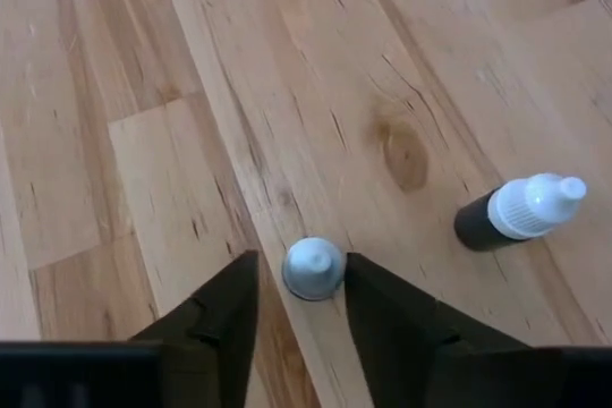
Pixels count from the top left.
1. If the end effector should aim straight at the white cap at [313, 268], what in-plane move is needed? Roughly is fine. Write numbers in words.
Zero millimetres right, then seven millimetres up.
2. What's the left-right and up-down distance between where the gripper is pointing and the small bottle at [519, 211]? Roughly is fine. Write numbers in words.
Fifty-eight millimetres right, then nineteen millimetres up.
